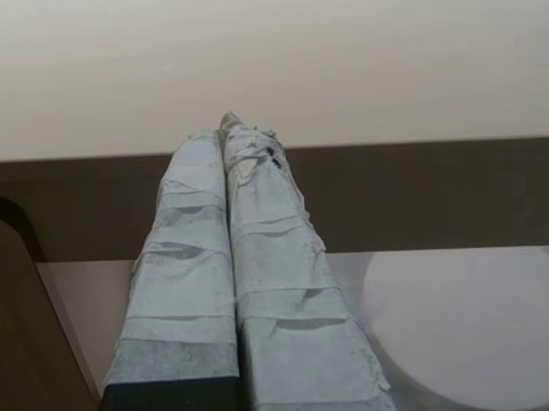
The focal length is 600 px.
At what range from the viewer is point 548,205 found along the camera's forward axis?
0.337 metres

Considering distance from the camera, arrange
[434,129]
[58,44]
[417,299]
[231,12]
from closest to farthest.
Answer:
[434,129]
[58,44]
[231,12]
[417,299]

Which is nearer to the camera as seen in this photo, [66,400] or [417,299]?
[66,400]

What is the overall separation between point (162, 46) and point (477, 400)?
50.4 cm

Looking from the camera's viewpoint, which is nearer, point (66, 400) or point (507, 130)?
point (507, 130)

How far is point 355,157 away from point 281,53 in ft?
0.264

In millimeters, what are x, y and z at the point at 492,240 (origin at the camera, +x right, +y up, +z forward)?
(118, -19, 356)

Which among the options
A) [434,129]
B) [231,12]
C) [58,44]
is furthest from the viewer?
[231,12]

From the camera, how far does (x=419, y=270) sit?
29.30 inches

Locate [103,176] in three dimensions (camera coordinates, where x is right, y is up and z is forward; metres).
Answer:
(-0.085, 0.014, 0.286)

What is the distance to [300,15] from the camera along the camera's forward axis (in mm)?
360

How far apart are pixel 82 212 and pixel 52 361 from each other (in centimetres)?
17.7

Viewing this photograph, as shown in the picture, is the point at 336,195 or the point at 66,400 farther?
the point at 66,400

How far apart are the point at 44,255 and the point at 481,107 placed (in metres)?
0.251

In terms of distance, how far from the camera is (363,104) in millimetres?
311

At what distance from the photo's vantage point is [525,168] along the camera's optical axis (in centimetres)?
31.6

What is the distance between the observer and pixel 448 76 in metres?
0.329

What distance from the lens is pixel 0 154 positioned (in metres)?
0.272

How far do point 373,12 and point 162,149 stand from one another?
16.6cm

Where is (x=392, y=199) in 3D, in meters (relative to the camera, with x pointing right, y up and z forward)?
(0.058, 0.003, 0.322)

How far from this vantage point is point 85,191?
295 mm

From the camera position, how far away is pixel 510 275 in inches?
29.45

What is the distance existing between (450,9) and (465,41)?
31 mm
